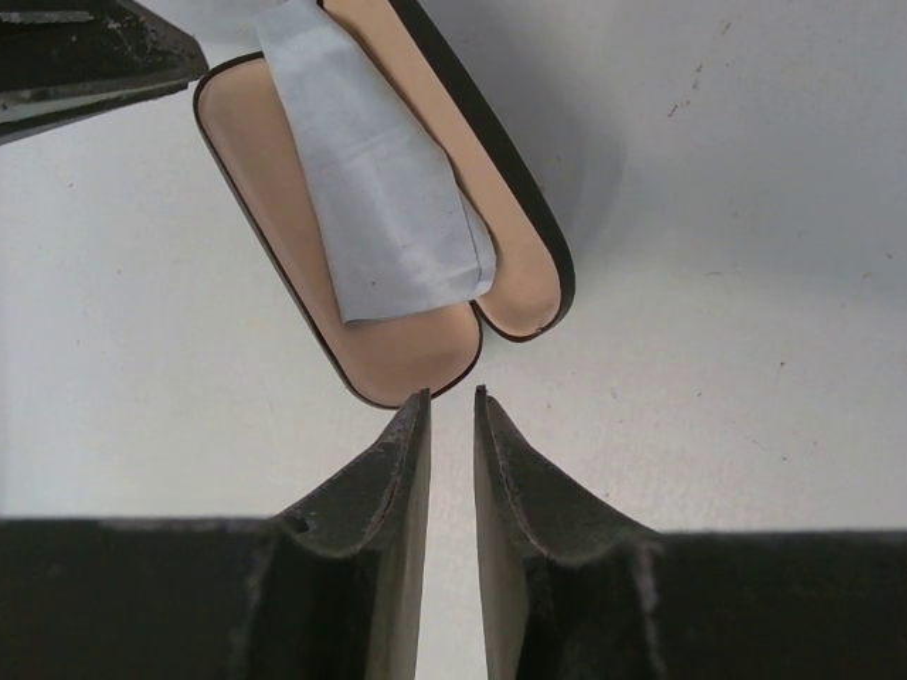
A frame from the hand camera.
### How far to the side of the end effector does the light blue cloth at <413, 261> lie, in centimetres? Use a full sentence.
The off-center distance of the light blue cloth at <413, 261> from the gripper centerline is 1.6 centimetres left.

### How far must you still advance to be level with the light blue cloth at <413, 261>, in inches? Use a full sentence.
The approach depth from the fingertips to the light blue cloth at <413, 261> is about 3.9 inches.

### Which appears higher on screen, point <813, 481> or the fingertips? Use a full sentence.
In the picture, the fingertips appear higher than point <813, 481>.

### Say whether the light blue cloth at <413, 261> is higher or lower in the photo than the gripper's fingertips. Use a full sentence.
The light blue cloth at <413, 261> is higher in the photo.

